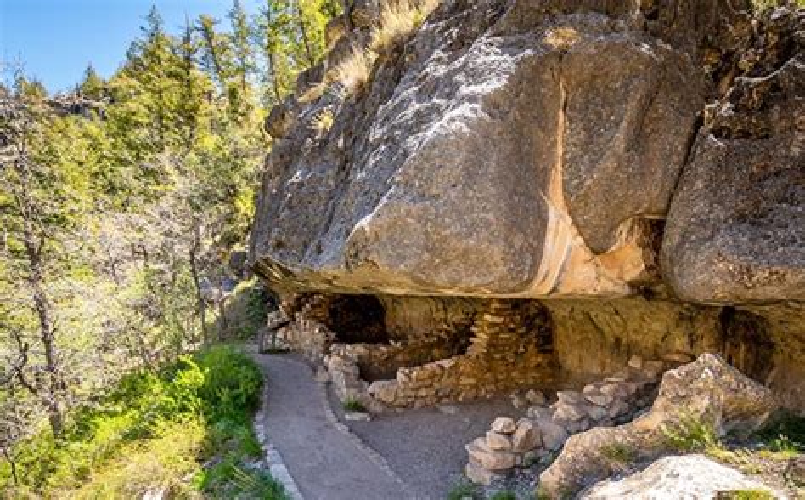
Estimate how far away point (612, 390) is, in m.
6.14
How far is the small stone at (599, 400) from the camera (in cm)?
605.1
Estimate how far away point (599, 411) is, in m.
5.89
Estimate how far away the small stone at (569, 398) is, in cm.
614.8
